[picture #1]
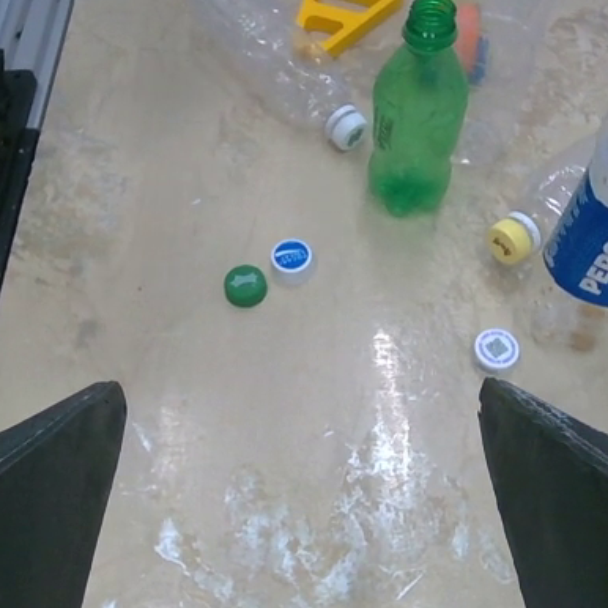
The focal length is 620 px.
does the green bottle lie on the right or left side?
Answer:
Right.
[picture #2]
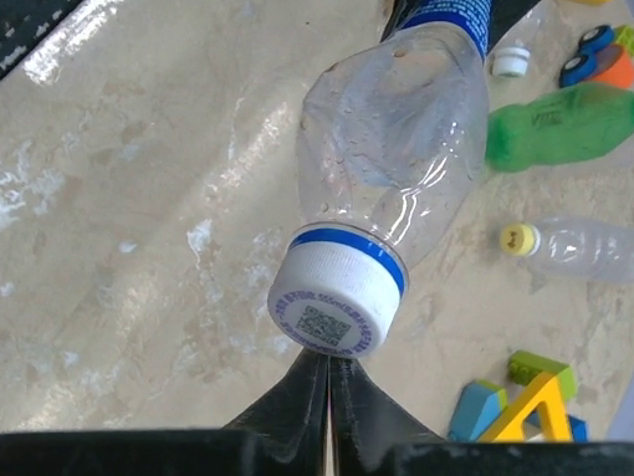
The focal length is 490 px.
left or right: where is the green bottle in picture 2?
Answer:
Right.
